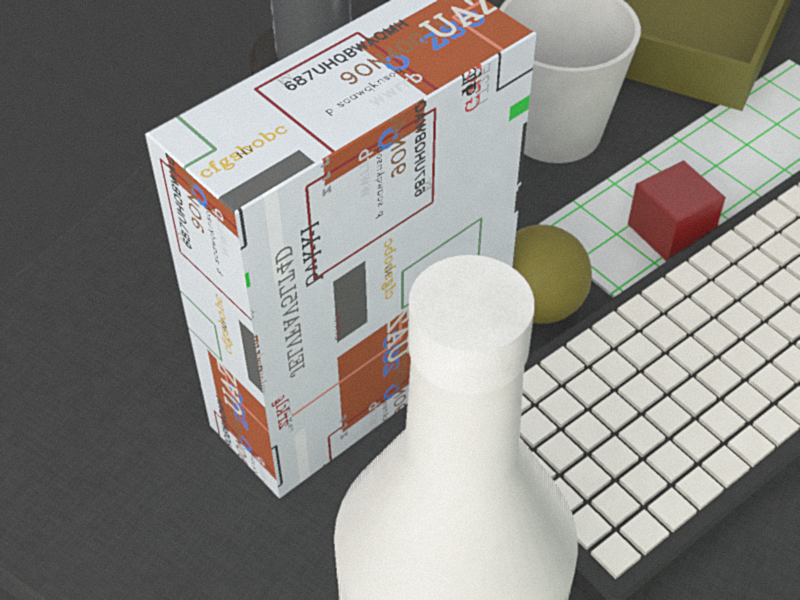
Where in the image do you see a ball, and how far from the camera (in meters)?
[552,270], 0.629 meters

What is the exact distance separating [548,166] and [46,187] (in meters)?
1.02

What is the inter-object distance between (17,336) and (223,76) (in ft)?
3.72

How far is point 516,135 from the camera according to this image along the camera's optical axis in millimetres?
546

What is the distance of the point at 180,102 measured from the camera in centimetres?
170.6

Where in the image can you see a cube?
(674, 209)

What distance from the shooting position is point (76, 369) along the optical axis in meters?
0.65

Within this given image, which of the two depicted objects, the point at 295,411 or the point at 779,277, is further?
the point at 779,277

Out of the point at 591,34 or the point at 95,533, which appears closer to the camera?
the point at 95,533

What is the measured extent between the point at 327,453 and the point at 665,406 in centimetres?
17.3

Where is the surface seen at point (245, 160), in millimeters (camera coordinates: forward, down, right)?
(458, -53, -59)

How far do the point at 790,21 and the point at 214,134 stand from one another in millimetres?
525

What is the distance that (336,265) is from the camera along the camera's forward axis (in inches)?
19.98

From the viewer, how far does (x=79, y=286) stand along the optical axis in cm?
68.7

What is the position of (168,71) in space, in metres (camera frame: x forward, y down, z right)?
(1.750, -0.333, -0.337)

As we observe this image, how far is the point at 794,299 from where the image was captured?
658 millimetres

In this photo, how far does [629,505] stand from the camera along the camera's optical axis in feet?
1.88

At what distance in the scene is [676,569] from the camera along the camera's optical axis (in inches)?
22.53

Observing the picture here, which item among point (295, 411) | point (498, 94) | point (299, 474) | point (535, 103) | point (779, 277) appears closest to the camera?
point (498, 94)
